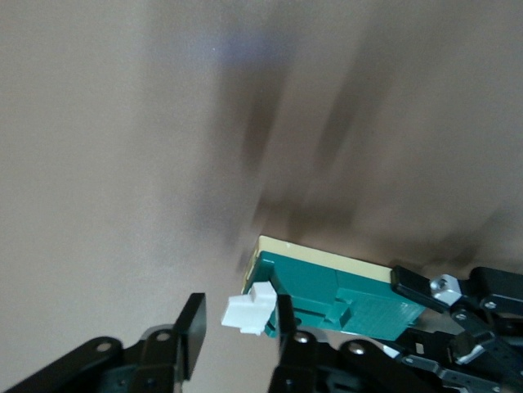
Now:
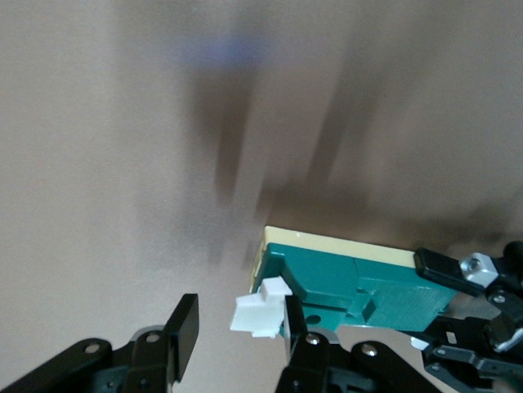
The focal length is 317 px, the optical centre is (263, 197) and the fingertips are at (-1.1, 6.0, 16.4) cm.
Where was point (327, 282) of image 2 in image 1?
[309, 289]
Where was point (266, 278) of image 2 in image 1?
[256, 282]
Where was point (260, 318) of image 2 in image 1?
[248, 317]
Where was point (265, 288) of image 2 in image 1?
[254, 291]
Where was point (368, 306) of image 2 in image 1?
[345, 314]
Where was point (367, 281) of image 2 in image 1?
[345, 291]
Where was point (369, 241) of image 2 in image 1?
[352, 256]
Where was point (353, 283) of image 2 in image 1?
[333, 292]
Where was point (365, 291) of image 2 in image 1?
[343, 301]
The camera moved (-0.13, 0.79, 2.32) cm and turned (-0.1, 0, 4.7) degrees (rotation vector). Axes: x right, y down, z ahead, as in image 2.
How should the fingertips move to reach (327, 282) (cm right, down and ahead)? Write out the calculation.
Same point in image 1: (309, 289)
Lens distortion: small, but the shift is too small to rely on once the turn is undone
Estimated depth: about 16.7 cm
Right of the camera = (x - centre x) * depth / focal length = (327 - 263) * 16.7 / 317 = 3.4 cm
Down from the camera = (y - centre y) * depth / focal length = (282 - 197) * 16.7 / 317 = 4.5 cm
Offset = (right, down, depth) - fingertips = (3.4, 4.5, 16.7) - (-1.1, 6.0, 16.4) = (4.5, -1.5, 0.3) cm
Is that point where the fingertips would close? maybe
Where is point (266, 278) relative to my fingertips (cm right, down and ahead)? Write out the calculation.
Same point in image 1: (256, 282)
Lens distortion: small
Without the rotation = (256, 282) rotated by (0.1, 0, -4.7) degrees = (263, 282)
Parallax in y = 282 - 278 = 4 px, too small to triangulate
Estimated depth: about 16.2 cm
Right of the camera = (x - centre x) * depth / focal length = (266 - 263) * 16.2 / 317 = 0.2 cm
Down from the camera = (y - centre y) * depth / focal length = (278 - 197) * 16.2 / 317 = 4.1 cm
Offset = (right, down, depth) - fingertips = (0.2, 4.1, 16.2) - (-1.1, 6.0, 16.4) = (1.3, -1.9, -0.2) cm
Is that point where the fingertips would close? no
